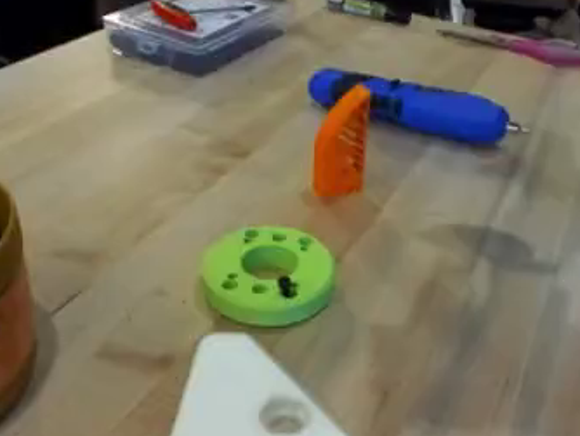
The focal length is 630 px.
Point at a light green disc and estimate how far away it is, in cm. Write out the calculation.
Location: (263, 252)
Edges: (202, 276), (334, 276)
Size in pixels = 334 - 202 = 132 px
True size ≈ 8.6 cm
Distance = focal length × true size / size in pixels = 630 × 8.6 / 132 = 41.0 cm
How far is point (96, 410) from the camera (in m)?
0.34
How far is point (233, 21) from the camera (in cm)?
74.4
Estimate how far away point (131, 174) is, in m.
0.53
